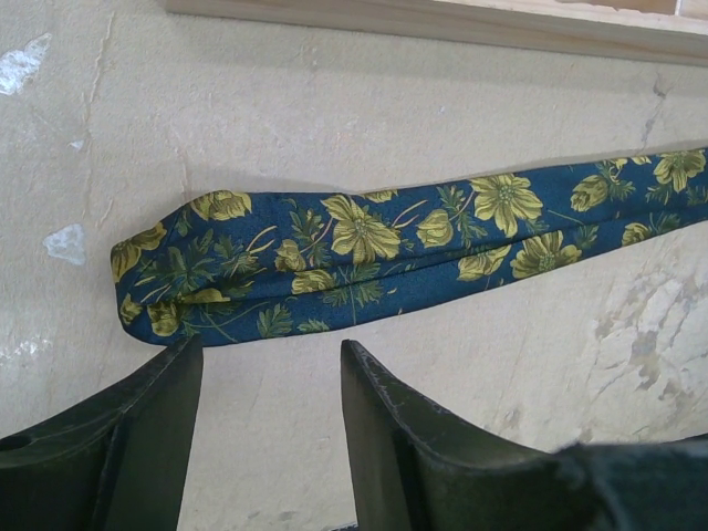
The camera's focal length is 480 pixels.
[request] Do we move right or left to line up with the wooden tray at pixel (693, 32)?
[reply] right
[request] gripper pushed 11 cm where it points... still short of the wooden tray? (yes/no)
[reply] yes
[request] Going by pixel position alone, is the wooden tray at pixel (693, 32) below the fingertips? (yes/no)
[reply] no
